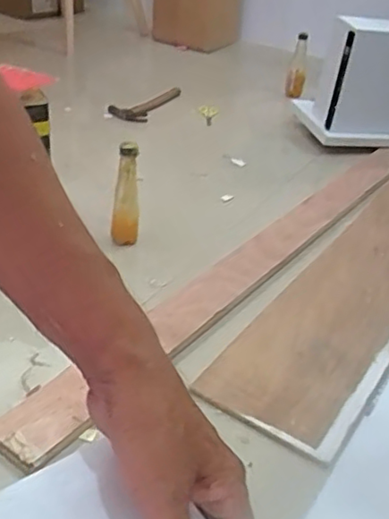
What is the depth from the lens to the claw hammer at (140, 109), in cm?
171.6
